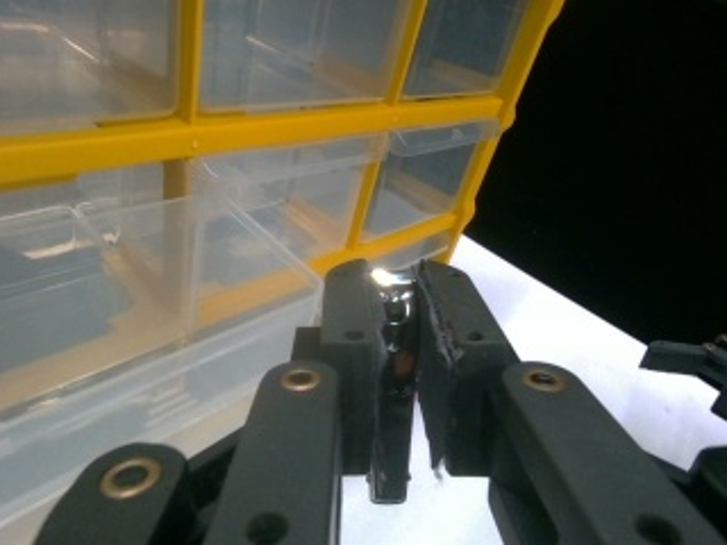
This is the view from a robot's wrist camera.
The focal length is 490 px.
Question: Please determine how far apart the spot at pixel <582, 334> and the spot at pixel <541, 321> are. [millimeters]
Answer: 45 mm

Question: distance from the spot at pixel <609, 130> to the spot at pixel <162, 91> in millimeters?
Answer: 1109 mm

Question: how far the spot at pixel <600, 241> from the spot at pixel <357, 244>
[millimeters]
Answer: 1003 mm

Question: Give me the range from the camera to the spot at pixel <357, 244>. [millimeters]
Answer: 323 mm

Question: Depth estimate for the spot at pixel <162, 91>, please. [millimeters]
Answer: 170 mm

Question: Where along the depth axis is the spot at pixel <600, 241>, counting from the camera in millimeters?
Answer: 1158 mm

